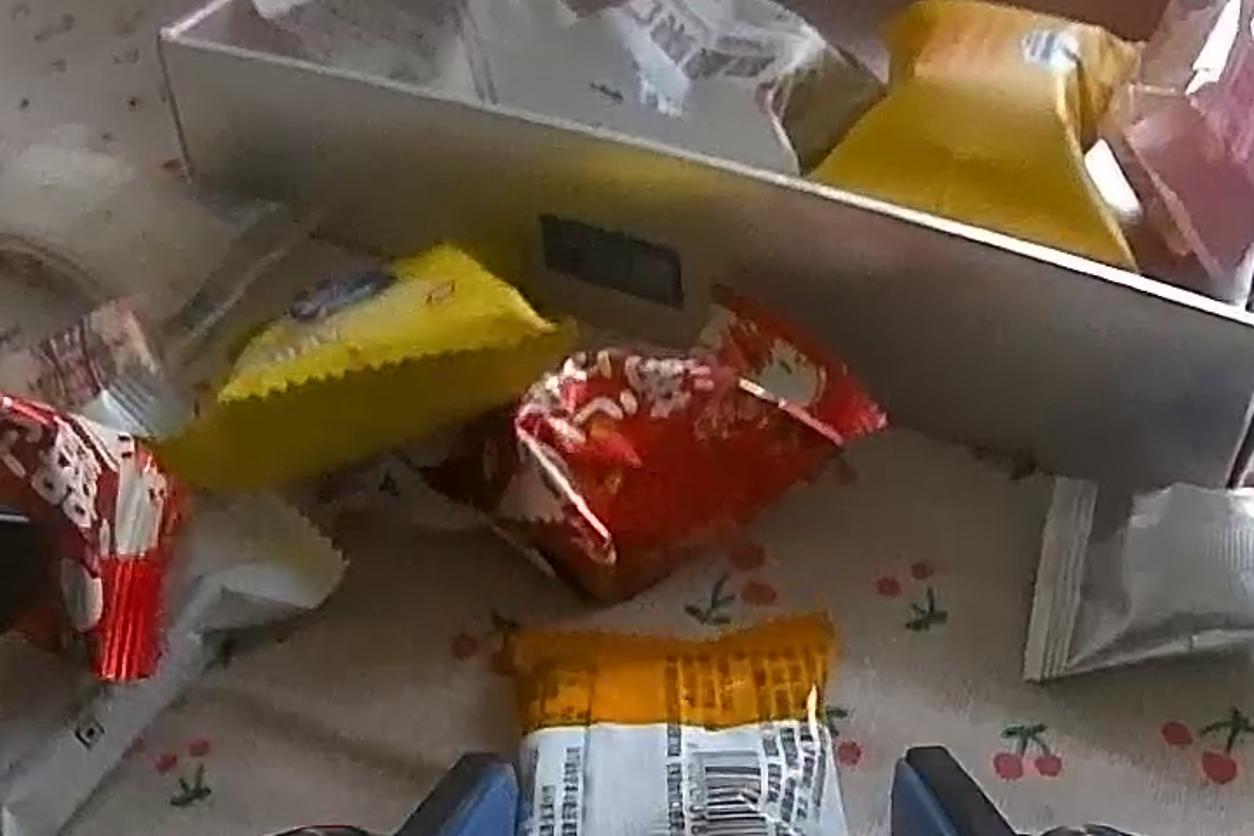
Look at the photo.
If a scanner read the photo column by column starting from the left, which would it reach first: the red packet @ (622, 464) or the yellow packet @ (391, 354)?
the yellow packet
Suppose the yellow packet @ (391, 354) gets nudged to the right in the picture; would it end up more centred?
yes
